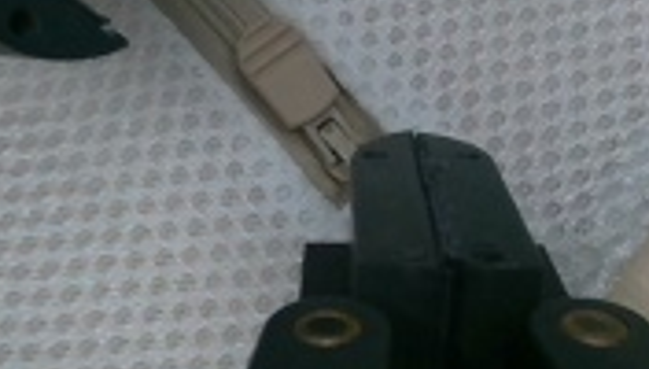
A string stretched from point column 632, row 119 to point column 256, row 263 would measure 62 millimeters.
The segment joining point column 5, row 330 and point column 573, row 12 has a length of 100 millimeters.
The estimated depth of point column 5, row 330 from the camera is 120 millimeters.
